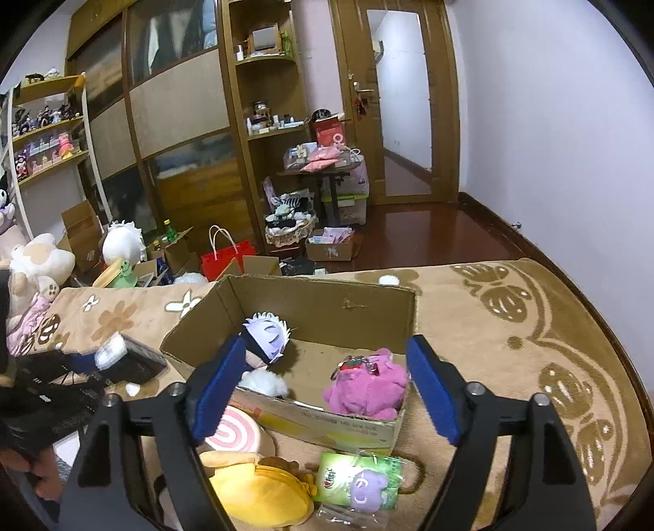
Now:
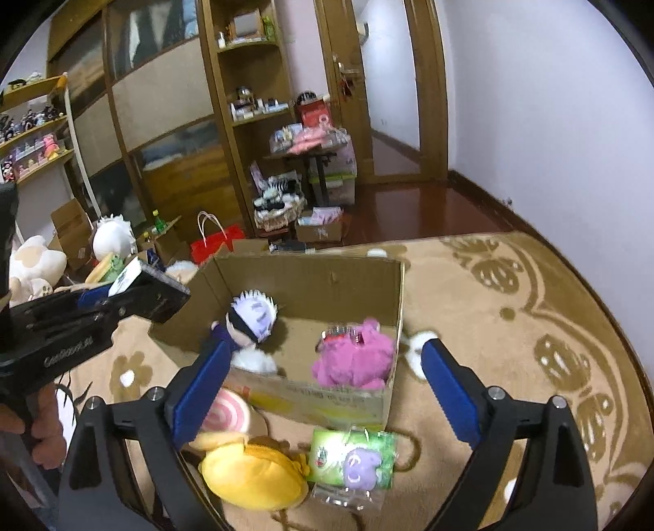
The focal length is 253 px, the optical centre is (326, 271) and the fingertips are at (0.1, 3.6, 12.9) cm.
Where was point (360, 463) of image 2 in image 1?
[367, 485]
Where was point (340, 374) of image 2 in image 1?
[354, 403]
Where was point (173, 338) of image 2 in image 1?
[183, 354]
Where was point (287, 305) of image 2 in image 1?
[299, 328]
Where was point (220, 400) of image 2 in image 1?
[231, 420]
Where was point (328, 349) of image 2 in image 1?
[343, 378]
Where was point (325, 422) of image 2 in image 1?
[335, 446]
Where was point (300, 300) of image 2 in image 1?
[312, 323]
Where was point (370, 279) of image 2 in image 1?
[383, 307]
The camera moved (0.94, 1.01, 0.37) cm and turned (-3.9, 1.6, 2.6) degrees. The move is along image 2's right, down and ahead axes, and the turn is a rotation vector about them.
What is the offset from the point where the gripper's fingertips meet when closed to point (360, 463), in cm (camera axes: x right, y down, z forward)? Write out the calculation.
Same point in image 1: (367, 485)
Lens distortion: too large to triangulate
Depth: about 15.4 cm
Right of the camera: about 2.7 cm
Down from the camera: about 15.1 cm
Offset = (right, down, depth) - fingertips = (2.7, 15.1, 15.4) - (0.1, 3.6, 12.9) = (2.6, 11.5, 2.5) cm
Would the fingertips close on that exact spot? no
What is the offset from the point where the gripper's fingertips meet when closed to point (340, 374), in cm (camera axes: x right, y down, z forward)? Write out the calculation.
Same point in image 1: (354, 403)
Lens distortion: too large to triangulate
Depth: about 16.3 cm
Right of the camera: about 0.9 cm
Down from the camera: about 7.1 cm
Offset = (right, down, depth) - fingertips = (0.9, 7.1, 16.3) - (0.1, 3.6, 12.9) = (0.8, 3.5, 3.4) cm
Would the fingertips close on that exact spot? no
